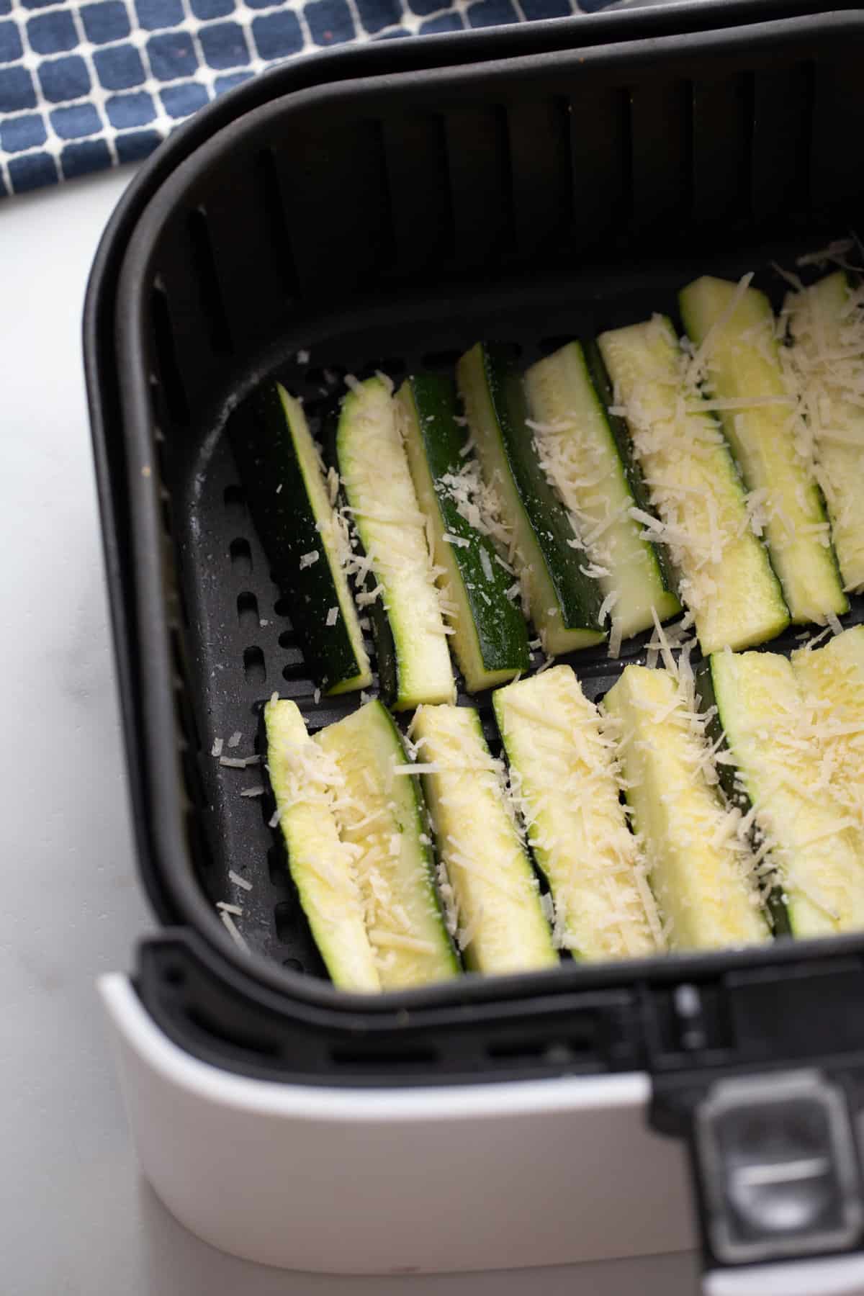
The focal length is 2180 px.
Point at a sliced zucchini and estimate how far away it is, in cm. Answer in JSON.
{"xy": [765, 438], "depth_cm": 50.0}
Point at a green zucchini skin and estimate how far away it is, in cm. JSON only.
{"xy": [293, 538], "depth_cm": 48.7}
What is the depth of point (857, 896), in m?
0.448
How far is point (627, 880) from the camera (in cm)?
45.7
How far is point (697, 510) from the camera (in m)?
0.492
